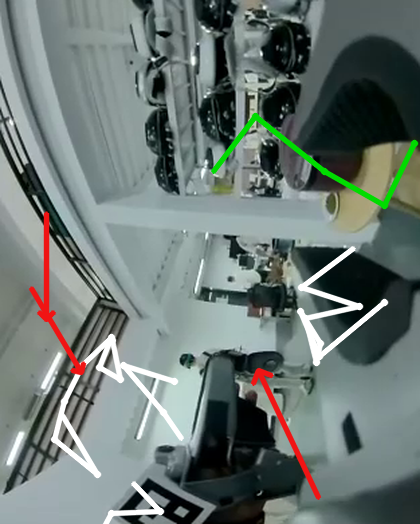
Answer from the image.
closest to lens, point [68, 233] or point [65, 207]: point [65, 207]
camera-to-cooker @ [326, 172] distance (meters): 0.52
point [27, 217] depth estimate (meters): 2.90
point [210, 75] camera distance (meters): 0.77
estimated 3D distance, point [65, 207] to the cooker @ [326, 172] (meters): 1.96
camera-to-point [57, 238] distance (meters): 2.51
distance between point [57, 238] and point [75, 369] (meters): 2.29
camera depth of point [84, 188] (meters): 1.43
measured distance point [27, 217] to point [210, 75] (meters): 4.05
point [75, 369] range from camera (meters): 3.11
